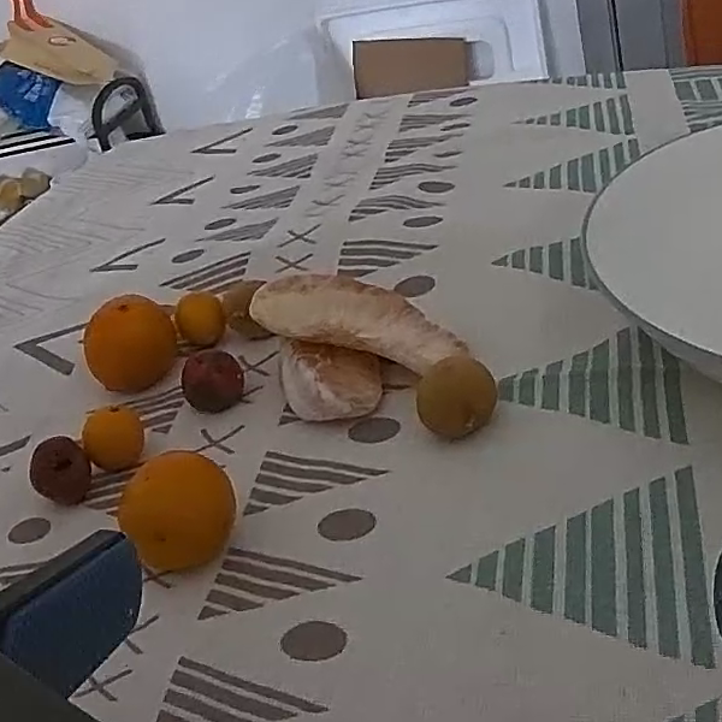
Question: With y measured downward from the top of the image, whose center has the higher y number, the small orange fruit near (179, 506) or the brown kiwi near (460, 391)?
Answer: The small orange fruit.

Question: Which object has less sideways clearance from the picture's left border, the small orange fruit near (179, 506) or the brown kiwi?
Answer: The small orange fruit.

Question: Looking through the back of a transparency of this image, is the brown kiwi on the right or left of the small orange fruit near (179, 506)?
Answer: Left.

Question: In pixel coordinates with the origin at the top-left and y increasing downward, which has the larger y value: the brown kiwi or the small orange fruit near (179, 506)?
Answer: The small orange fruit.

